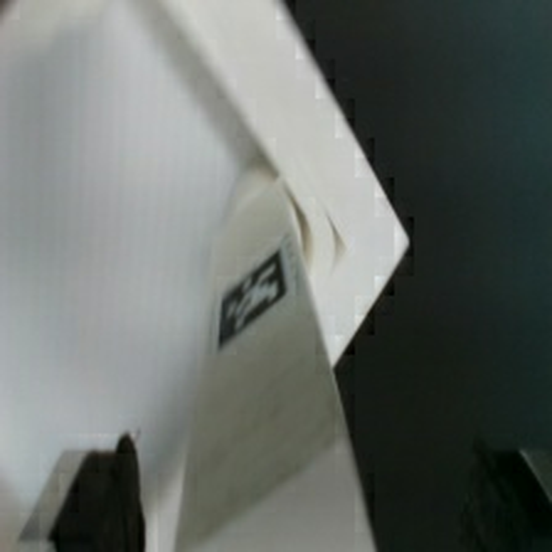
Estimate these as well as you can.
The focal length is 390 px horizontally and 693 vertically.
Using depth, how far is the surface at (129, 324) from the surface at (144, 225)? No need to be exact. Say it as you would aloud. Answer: Three centimetres
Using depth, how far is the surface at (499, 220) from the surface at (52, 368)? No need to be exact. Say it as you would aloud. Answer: Twenty-three centimetres
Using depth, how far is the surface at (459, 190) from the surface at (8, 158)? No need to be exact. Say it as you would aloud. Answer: Twenty-two centimetres
